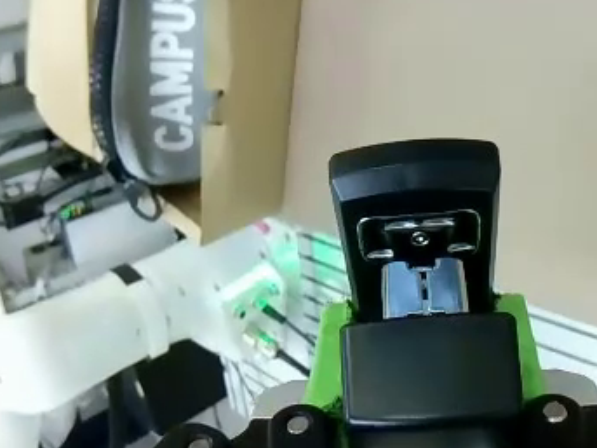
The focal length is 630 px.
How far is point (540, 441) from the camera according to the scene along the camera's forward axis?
0.092 metres

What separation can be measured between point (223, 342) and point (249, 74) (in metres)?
0.459

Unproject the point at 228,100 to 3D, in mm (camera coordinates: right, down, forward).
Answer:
(-50, -86, 441)

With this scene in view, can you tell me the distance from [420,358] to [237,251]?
71.3 cm

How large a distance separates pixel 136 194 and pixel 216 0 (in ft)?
0.658

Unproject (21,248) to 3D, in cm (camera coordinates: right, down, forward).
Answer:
(-109.1, 10.6, 233.7)

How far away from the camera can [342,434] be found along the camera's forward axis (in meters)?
0.107

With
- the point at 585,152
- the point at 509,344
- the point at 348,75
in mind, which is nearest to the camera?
the point at 509,344

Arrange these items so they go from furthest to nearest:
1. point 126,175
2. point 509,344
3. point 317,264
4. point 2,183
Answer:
point 2,183 > point 317,264 > point 126,175 > point 509,344

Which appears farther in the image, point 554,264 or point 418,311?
point 554,264

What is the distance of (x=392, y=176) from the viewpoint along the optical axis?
115 millimetres

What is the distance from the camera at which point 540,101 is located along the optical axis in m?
0.338

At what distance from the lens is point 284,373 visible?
918mm

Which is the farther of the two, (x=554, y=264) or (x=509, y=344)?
(x=554, y=264)

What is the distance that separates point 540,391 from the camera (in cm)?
10.7

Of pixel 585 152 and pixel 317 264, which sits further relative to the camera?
pixel 317 264

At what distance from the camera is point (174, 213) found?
0.524 metres

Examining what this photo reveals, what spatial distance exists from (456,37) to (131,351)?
52.5cm

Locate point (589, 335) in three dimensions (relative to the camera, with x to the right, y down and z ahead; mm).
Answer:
(260, 105, 526)

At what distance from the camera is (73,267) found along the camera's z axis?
7.913ft

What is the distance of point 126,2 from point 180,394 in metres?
1.972

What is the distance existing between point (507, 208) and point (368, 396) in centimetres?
30.3

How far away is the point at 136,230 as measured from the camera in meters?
2.470
